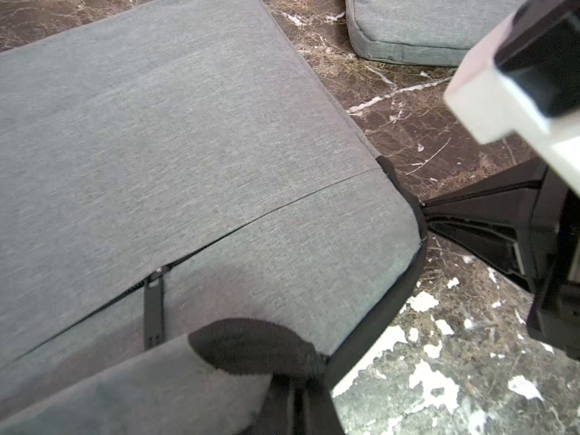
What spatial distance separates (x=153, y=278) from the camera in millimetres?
136

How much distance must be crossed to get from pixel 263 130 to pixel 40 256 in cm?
14.8

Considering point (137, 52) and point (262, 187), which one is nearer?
point (262, 187)

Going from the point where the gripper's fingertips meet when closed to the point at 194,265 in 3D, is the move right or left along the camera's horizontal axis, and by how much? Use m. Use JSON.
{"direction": "left", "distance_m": 0.056}

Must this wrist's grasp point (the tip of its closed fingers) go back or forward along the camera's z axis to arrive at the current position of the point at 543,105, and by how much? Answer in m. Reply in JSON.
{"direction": "back", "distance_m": 0.023}

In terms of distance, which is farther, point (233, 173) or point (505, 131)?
point (233, 173)

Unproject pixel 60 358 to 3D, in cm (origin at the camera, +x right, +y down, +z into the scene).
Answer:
(-11.4, 6.6, 12.4)

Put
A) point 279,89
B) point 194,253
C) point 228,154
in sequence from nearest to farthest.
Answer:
point 194,253
point 228,154
point 279,89

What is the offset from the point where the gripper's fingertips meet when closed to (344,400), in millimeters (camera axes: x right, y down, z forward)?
(35, 70, 74)

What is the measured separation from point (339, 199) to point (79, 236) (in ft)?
0.510

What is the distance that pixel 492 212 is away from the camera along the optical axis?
0.416ft

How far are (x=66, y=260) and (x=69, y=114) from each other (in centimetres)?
10.6

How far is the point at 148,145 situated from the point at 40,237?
7.9cm

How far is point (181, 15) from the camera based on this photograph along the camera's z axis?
22.1cm

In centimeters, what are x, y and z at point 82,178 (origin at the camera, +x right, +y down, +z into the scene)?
(-13.4, -2.3, 16.1)

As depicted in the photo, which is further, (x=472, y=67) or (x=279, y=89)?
(x=279, y=89)

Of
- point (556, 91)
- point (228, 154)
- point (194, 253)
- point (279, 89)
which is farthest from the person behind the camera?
point (279, 89)

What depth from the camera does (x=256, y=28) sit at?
218 millimetres

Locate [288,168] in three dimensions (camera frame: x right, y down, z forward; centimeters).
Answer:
(-0.1, -3.0, 16.0)

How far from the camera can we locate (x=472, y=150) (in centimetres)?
23.8

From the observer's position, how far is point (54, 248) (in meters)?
0.144

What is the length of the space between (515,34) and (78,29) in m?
0.308

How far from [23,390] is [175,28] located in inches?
9.95

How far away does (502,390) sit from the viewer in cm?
17.7

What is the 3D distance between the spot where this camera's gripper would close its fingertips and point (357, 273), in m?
0.061

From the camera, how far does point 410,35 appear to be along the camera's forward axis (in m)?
0.235

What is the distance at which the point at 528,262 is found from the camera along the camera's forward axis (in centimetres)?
12.2
